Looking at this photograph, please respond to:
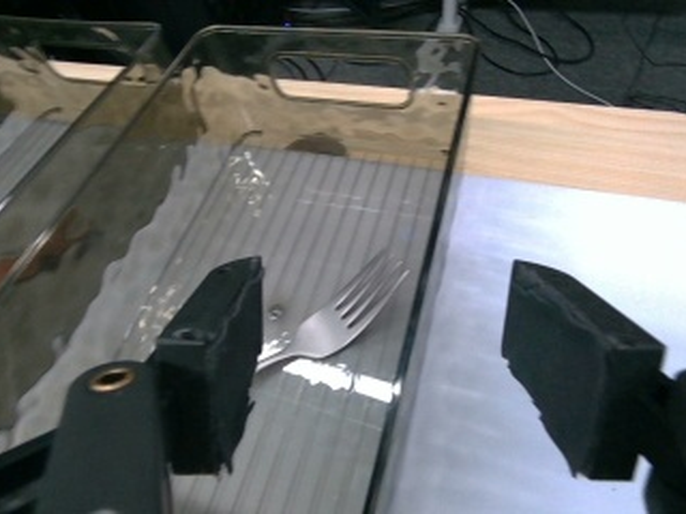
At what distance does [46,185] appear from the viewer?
21.4cm

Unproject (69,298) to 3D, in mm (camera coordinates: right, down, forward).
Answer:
(-121, 19, 204)

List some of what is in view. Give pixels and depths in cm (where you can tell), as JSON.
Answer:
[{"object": "bin wall", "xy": [442, 161]}, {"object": "metal fork", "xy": [335, 322], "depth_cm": 22.3}]

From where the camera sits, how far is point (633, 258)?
0.746 ft

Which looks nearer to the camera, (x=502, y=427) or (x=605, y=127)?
(x=502, y=427)

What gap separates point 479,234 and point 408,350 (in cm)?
12.8

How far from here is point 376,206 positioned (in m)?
0.267

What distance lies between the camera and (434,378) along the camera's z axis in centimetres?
20.9

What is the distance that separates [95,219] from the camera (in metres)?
0.210

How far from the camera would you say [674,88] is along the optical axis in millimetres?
1238

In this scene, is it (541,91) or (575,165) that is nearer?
(575,165)

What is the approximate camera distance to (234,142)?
30.9cm

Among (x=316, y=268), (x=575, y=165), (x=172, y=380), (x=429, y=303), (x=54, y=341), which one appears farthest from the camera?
(x=575, y=165)

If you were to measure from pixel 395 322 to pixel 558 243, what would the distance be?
3.69 inches

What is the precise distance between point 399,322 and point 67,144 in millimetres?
181

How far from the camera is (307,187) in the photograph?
282 mm

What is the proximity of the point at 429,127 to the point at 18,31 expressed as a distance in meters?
0.279

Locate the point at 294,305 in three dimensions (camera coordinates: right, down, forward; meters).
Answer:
(-0.025, 0.024, 0.237)
